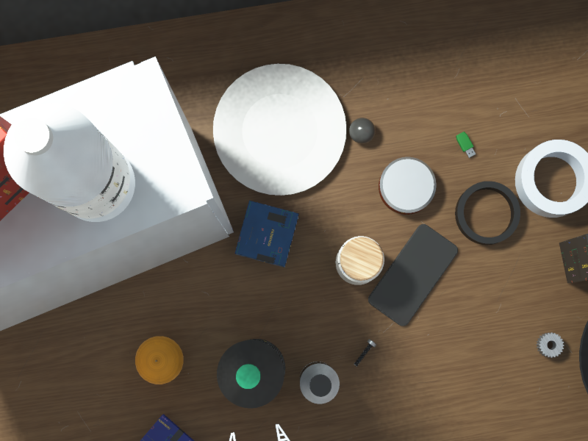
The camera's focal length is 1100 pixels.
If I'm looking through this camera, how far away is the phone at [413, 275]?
Around 167 centimetres
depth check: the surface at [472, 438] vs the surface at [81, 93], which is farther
The surface at [472, 438]
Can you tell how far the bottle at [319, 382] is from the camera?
Around 150 centimetres
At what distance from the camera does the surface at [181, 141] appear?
Around 125 centimetres
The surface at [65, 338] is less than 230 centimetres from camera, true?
Yes
